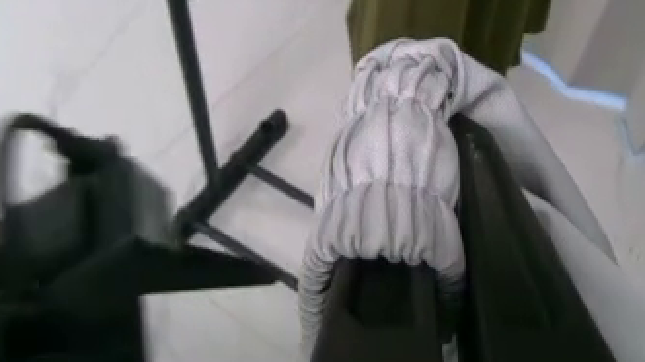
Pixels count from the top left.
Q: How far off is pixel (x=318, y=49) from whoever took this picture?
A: 1.33 m
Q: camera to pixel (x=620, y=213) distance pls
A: 1.13 m
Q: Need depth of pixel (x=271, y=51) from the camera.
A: 1.32 m
